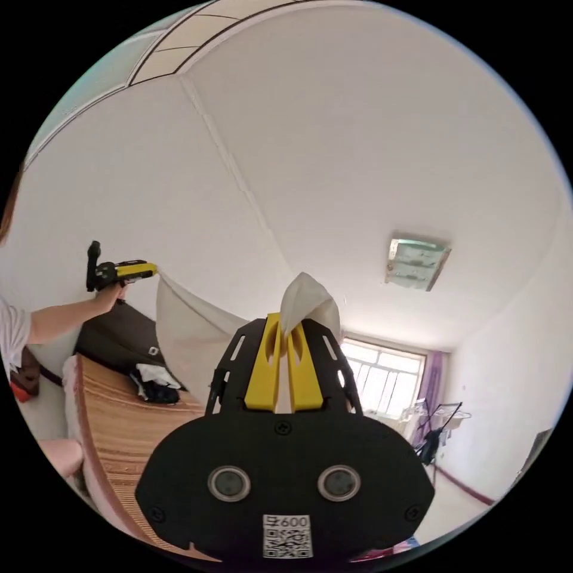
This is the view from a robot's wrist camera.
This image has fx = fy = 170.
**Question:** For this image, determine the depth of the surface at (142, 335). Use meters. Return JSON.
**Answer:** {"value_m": 1.159}

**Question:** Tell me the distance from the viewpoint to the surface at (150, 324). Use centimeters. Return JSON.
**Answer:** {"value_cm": 123.8}

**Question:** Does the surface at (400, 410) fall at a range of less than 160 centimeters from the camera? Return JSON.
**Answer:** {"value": false}

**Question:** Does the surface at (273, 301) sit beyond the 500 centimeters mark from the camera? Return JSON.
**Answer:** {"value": false}

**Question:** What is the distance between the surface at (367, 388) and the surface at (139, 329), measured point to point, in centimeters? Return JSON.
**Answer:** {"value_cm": 451.3}

